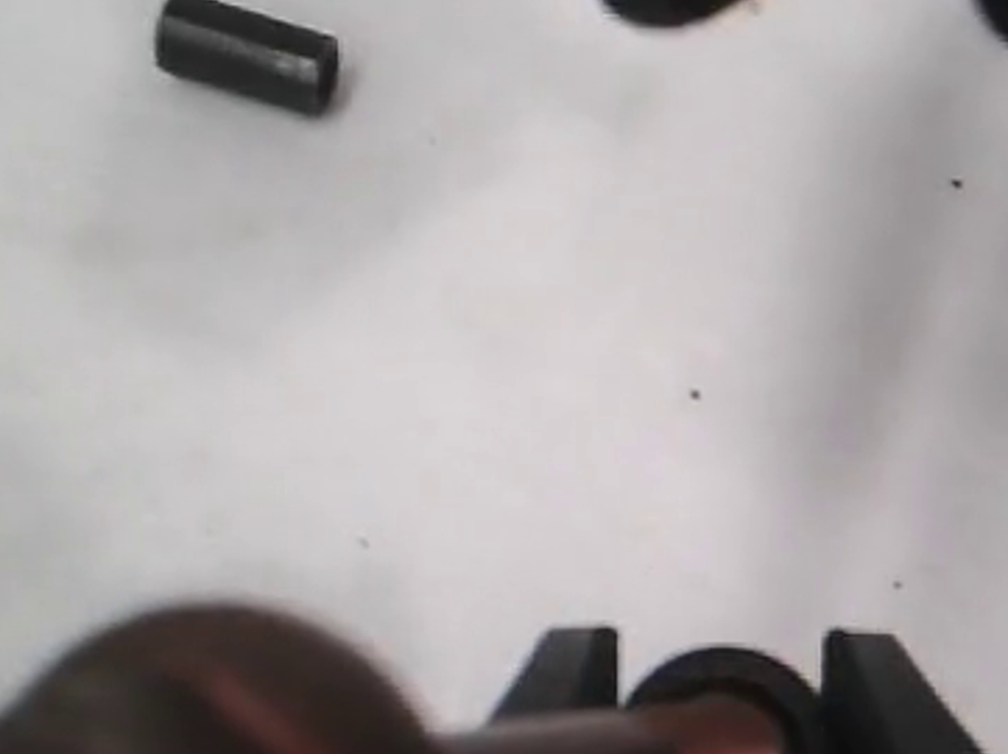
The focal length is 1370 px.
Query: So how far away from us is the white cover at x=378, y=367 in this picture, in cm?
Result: approximately 26.7 cm
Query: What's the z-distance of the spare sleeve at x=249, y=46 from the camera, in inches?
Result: approximately 10.9 in
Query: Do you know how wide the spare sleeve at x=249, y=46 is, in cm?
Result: approximately 1.6 cm
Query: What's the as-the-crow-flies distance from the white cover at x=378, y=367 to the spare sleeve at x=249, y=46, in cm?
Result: approximately 7.0 cm
